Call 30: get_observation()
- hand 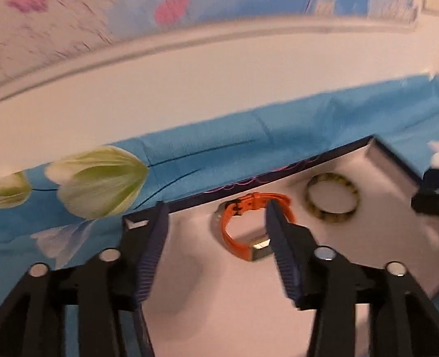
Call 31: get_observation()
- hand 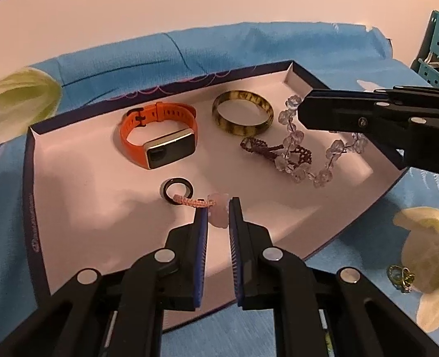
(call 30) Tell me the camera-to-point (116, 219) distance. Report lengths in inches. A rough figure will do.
10
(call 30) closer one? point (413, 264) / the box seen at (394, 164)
point (413, 264)
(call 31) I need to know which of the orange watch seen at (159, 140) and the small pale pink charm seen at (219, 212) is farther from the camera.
orange watch
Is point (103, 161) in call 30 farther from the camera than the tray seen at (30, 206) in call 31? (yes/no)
yes
